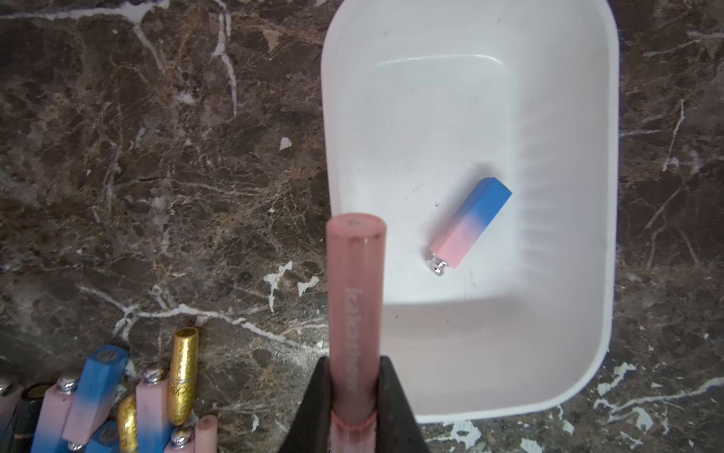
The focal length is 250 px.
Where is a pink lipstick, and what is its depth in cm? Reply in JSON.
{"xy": [355, 282], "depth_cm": 6.5}
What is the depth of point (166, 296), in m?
0.213
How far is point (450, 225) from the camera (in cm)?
19.9
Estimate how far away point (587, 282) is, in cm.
16.2
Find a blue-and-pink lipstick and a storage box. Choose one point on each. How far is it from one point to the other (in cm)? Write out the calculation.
Blue-and-pink lipstick: at (470, 225), depth ≈ 19.0 cm
Storage box: at (613, 197), depth ≈ 14.7 cm
Offset in the image plane ≈ 6.5 cm
Depth offset = 19.0 - 14.7 = 4.3 cm
Distance = √(offset in the image plane² + depth offset²) = √(6.5² + 4.3²) = 7.8 cm
